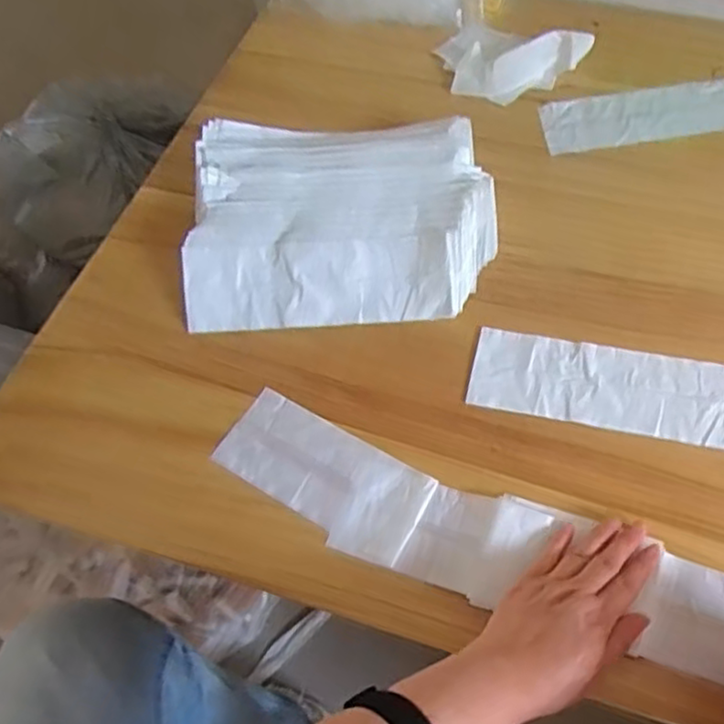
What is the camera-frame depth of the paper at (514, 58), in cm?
77.9
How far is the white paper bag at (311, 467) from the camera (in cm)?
58.0
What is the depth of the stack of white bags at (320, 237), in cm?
68.0
